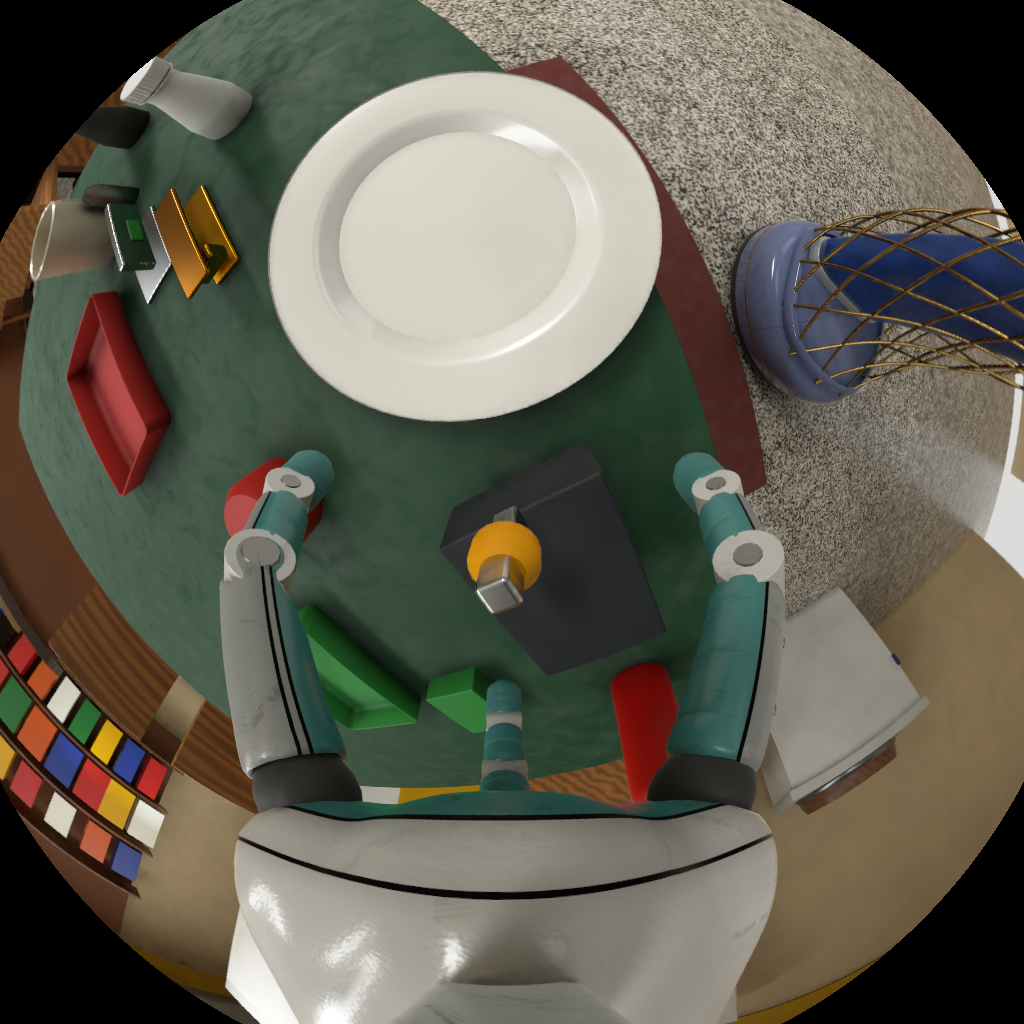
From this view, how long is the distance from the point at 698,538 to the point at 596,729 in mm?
322

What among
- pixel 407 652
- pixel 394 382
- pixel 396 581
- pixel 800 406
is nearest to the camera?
pixel 394 382

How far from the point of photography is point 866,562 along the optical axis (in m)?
1.24

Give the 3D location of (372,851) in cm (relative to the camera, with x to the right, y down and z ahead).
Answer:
(-1.2, 3.0, 1.9)

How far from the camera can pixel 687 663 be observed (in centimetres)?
33.4

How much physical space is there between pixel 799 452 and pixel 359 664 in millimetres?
1437

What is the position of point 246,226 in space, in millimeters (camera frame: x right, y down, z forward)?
(-185, -199, 132)

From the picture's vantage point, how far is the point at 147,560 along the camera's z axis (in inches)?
11.29

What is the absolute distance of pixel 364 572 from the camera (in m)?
0.27

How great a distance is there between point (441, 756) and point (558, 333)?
0.60 meters

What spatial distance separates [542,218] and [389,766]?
0.80 meters

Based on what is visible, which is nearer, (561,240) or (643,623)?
(561,240)

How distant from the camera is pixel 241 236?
136 mm

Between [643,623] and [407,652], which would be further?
[407,652]

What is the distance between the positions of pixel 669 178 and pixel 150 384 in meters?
1.19

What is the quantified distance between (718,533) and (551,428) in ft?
0.49

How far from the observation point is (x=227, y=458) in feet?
0.72

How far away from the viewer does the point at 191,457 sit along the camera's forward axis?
0.716 ft

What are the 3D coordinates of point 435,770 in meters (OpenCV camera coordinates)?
(-0.142, 0.479, 0.513)

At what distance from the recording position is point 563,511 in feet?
0.54

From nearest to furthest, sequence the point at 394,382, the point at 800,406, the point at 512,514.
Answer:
1. the point at 512,514
2. the point at 394,382
3. the point at 800,406

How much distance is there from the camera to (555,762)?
0.47 metres

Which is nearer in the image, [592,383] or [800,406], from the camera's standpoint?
[592,383]
